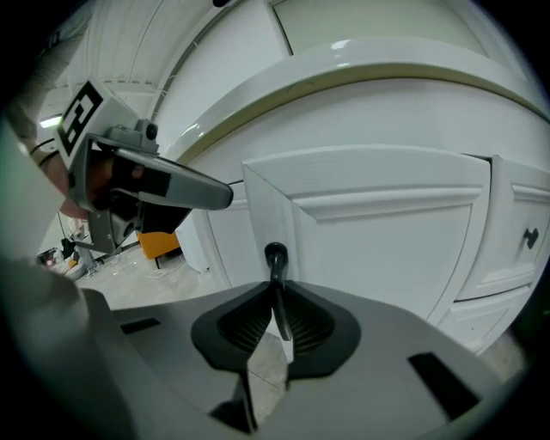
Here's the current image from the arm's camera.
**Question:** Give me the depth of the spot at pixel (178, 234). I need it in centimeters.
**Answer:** about 104.8 cm

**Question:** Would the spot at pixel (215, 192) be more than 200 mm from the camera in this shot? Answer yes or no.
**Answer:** no

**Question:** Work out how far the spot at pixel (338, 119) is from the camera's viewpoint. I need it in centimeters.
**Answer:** about 12.1 cm

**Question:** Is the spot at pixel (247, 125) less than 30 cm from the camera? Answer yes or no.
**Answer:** yes

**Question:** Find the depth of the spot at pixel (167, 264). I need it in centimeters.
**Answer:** about 123.8 cm

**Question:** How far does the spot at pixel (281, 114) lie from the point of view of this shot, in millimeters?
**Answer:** about 149 mm

